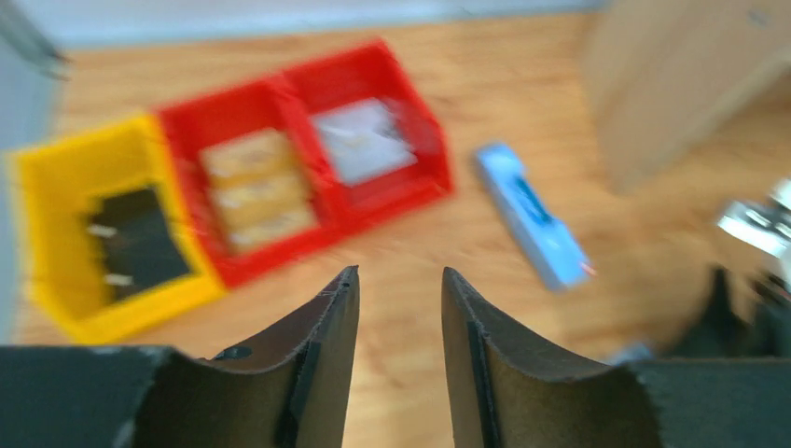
[INFO] side shift to align with the yellow bin at (105, 162): 28 centimeters left
